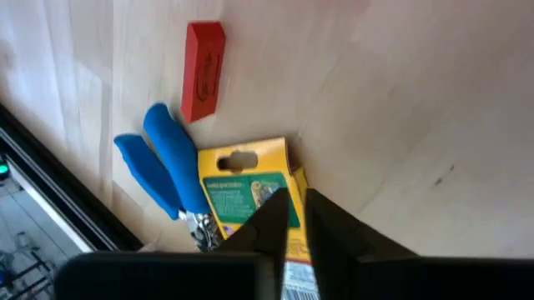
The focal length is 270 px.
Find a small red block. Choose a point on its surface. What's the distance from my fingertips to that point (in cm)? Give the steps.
Where the fingertips would meet: at (294, 200), depth ≈ 11.0 cm
Small red block: at (204, 71), depth ≈ 13.1 cm
Forward = object depth − fingertip depth = 13.1 − 11.0 = 2.1 cm
Right of the fingertips ≈ -4.1 cm
Down from the fingertips ≈ -5.9 cm
Straight-line distance = √(forward² + right² + down²) = √(2.1² + (-4.1)² + (-5.9)²) = 7.5 cm
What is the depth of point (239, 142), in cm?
15.6
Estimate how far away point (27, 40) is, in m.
0.240
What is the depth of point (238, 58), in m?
0.133
